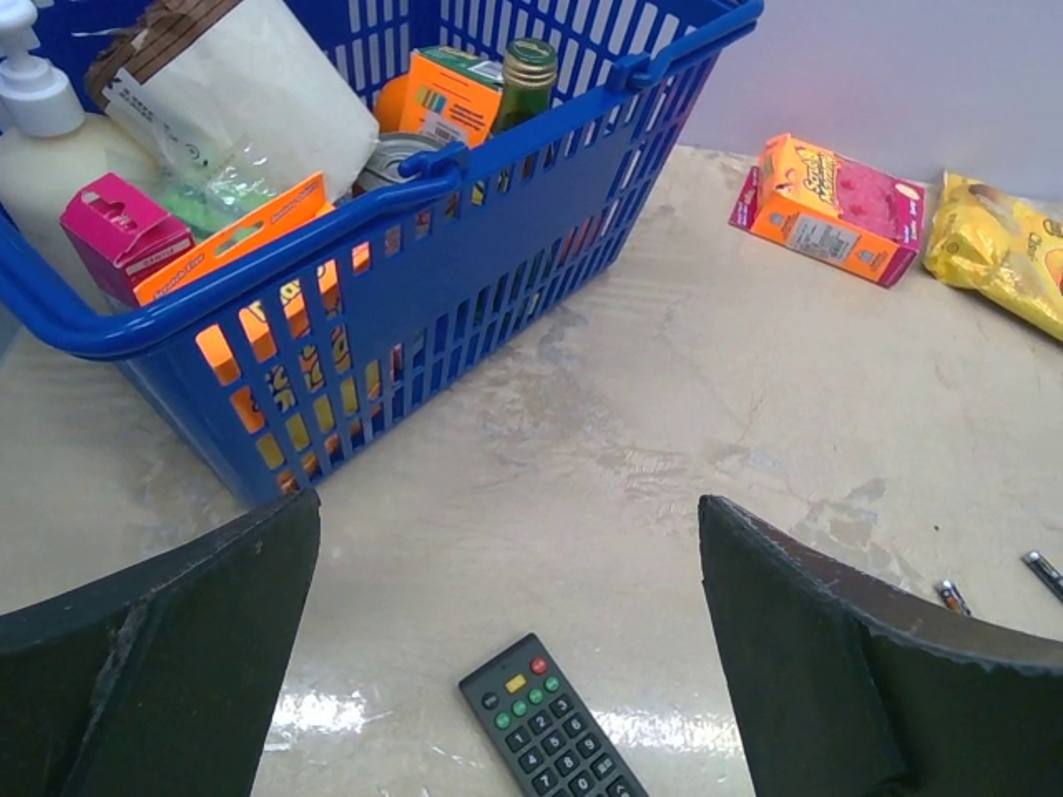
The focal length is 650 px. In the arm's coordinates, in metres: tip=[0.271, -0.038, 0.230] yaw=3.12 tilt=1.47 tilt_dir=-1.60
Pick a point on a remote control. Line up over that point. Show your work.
Remote control: pixel (552, 743)
Going straight down, the gripper lands at: (468, 701)
Error right in the image ≈ 0.040 m
Error up in the image ≈ -0.018 m
Image right, in the arm's axes = (cos(yaw), sin(yaw)) = (cos(3.12), sin(3.12)) = (-1.000, 0.022)
Image up, in the arm's axes = (-sin(yaw), cos(yaw)) = (-0.022, -1.000)
Move = error right · image right + error up · image up = 0.040 · (-1.000, 0.022) + (-0.018) · (-0.022, -1.000) = (-0.040, 0.019) m
New position = tip + move = (0.271, -0.038) + (-0.040, 0.019) = (0.231, -0.019) m
Distance to move = √((-0.040)² + 0.019²) = 0.044 m
Already lined up (within 0.02 m)? 0.044 ≥ 0.02, so no
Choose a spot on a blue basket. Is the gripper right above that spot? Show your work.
Blue basket: pixel (452, 286)
Going straight down, the gripper lands at: (468, 701)
Error right in the image ≈ -0.023 m
Error up in the image ≈ 0.175 m
Image right, in the arm's axes = (cos(yaw), sin(yaw)) = (cos(3.12), sin(3.12)) = (-1.000, 0.022)
Image up, in the arm's axes = (-sin(yaw), cos(yaw)) = (-0.022, -1.000)
Move = error right · image right + error up · image up = -0.023 · (-1.000, 0.022) + 0.175 · (-0.022, -1.000) = (0.019, -0.176) m
New position = tip + move = (0.271, -0.038) + (0.019, -0.176) = (0.290, -0.214) m
Distance to move = √(0.019² + (-0.176)²) = 0.177 m
Lined up (within 0.02 m)? 0.177 ≥ 0.02, so no
